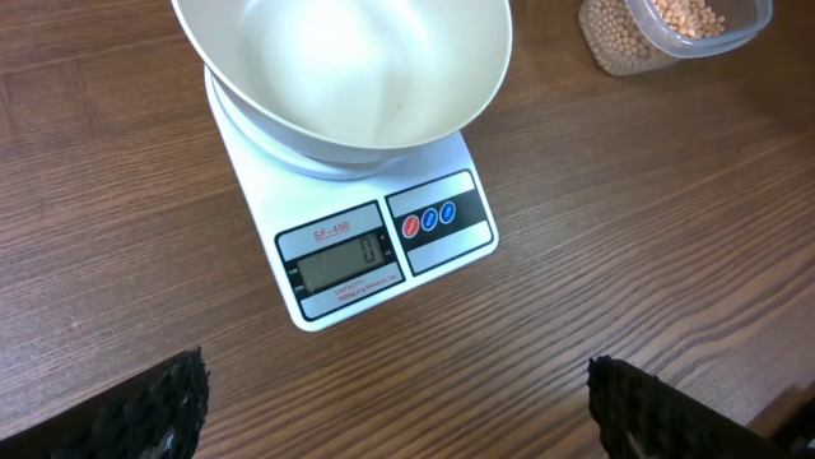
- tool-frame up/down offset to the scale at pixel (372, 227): 41 millimetres down.
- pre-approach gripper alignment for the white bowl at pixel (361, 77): 30 millimetres to the left and 44 millimetres up.
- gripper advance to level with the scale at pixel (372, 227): 165 millimetres.
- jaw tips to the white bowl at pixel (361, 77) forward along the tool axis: 207 millimetres.
